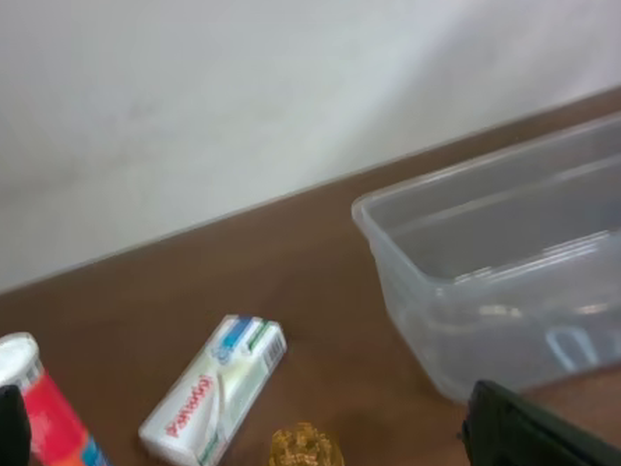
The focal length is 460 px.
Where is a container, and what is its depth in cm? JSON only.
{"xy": [533, 242], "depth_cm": 36.1}
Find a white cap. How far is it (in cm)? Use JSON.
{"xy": [0, 366], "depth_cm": 18.8}
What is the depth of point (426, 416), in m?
0.278
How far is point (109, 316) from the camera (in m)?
0.490
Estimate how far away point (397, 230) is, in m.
0.339
